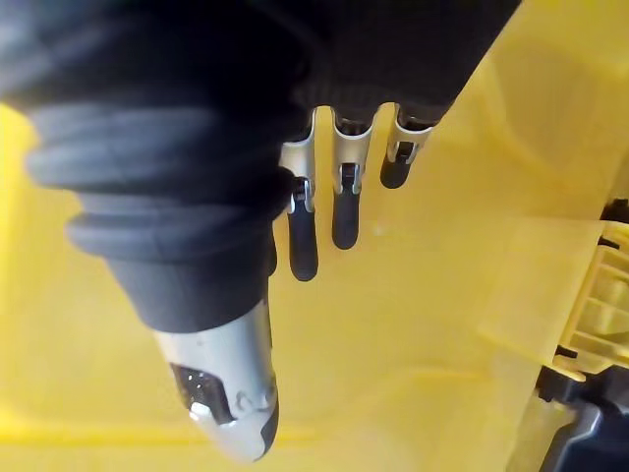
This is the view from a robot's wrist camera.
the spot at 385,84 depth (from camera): 63 millimeters.
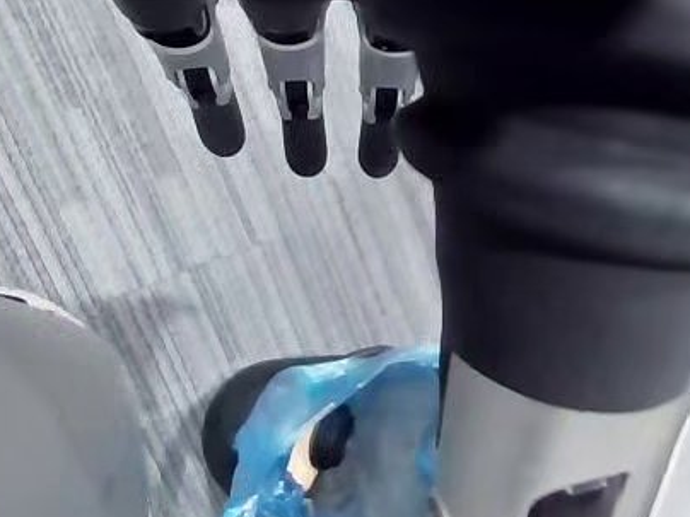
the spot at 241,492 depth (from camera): 334 millimeters.
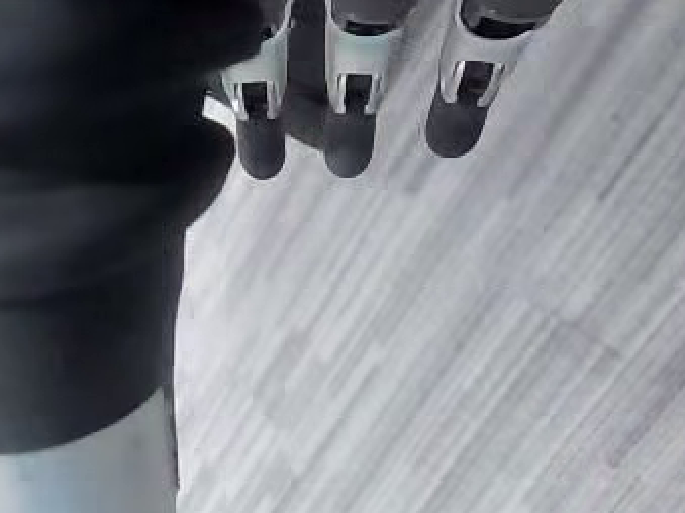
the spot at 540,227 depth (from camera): 825 millimeters.
